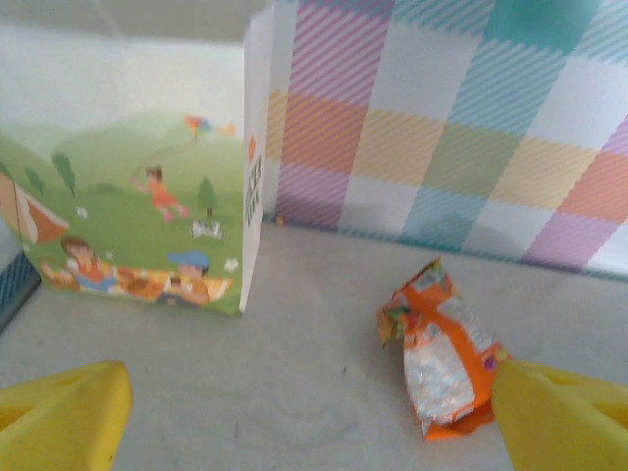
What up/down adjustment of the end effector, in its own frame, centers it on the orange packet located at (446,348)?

down 0.167 m

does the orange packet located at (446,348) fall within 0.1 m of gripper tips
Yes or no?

no

